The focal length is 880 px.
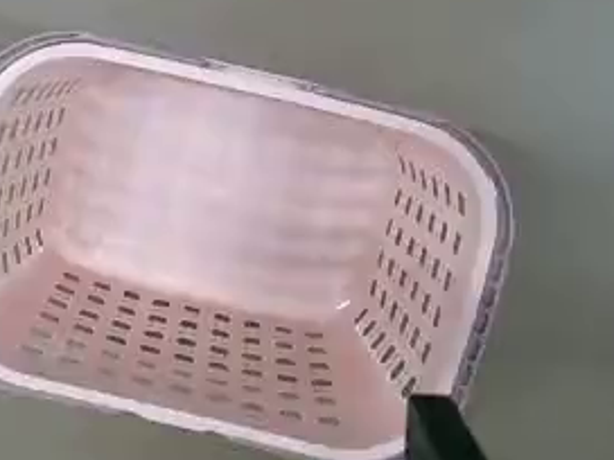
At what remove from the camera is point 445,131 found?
0.46 metres

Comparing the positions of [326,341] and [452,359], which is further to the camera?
[326,341]

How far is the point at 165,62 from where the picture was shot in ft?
1.46

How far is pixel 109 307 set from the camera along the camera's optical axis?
59.1 cm

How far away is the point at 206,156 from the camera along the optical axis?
0.62 meters

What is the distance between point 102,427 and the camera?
67.2 cm

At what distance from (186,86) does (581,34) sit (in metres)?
0.28

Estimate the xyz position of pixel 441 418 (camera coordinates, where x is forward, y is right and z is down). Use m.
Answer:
(0.133, 0.019, 0.027)

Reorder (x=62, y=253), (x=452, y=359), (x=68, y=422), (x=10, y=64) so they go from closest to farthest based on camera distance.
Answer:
1. (x=10, y=64)
2. (x=452, y=359)
3. (x=62, y=253)
4. (x=68, y=422)

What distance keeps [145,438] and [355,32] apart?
34.2cm

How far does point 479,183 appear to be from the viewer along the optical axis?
0.47 meters

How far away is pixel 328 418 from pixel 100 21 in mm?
309

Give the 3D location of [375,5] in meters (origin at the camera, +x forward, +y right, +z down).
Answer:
(0.616, 0.048, -0.159)

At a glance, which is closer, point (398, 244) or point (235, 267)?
point (398, 244)

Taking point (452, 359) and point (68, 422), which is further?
point (68, 422)

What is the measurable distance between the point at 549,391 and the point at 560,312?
0.201 ft

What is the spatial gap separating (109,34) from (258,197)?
158 millimetres

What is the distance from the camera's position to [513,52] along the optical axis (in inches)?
24.93

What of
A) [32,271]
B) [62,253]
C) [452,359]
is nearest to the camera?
[452,359]

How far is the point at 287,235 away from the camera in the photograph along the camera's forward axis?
25.31 inches

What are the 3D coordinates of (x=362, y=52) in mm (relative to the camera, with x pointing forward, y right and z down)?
(623, 39, -127)

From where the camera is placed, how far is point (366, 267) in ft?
2.12

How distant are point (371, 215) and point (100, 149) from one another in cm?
19.9
